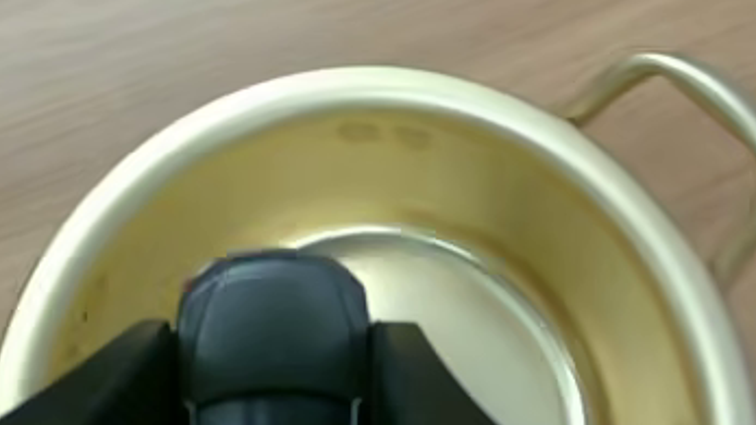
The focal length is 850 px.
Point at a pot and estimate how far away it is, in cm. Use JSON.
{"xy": [484, 221], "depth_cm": 23.2}
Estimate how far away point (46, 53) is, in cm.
30.4
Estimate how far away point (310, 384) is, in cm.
10.7
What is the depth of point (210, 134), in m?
0.20
